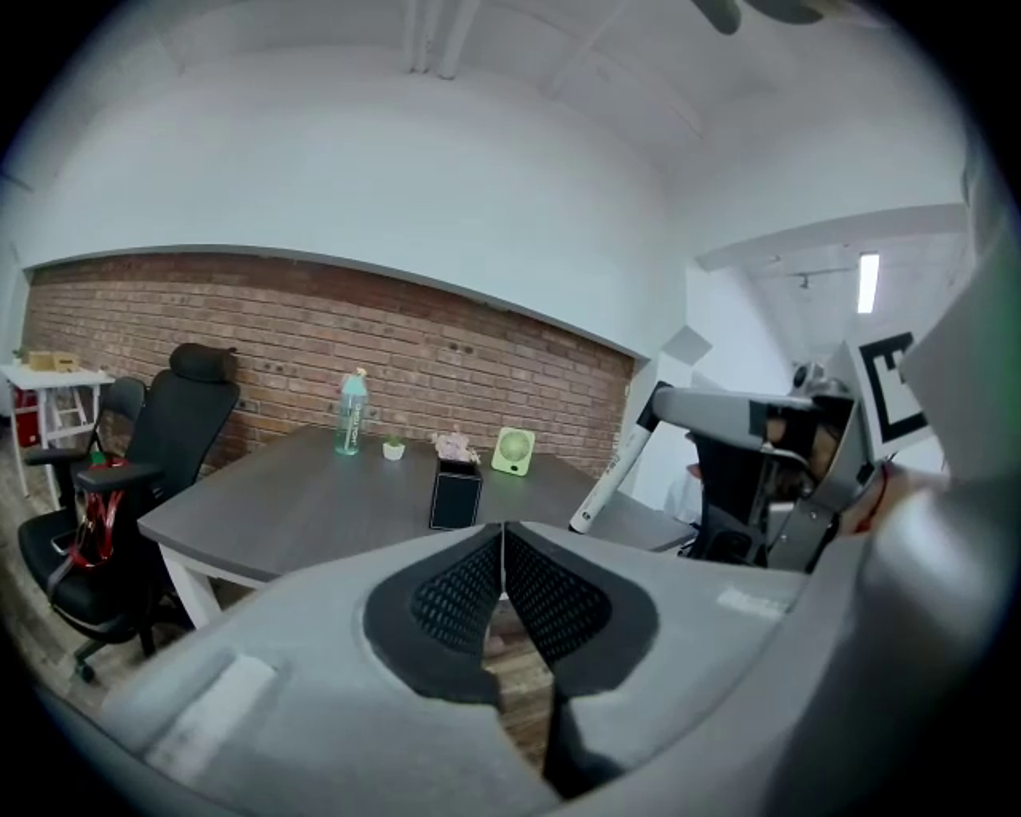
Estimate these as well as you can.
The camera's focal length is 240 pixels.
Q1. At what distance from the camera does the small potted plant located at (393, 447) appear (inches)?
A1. approx. 29.3 inches

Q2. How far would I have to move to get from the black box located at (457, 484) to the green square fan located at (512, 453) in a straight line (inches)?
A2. approx. 18.3 inches

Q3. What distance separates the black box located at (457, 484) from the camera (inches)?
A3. approx. 17.4 inches

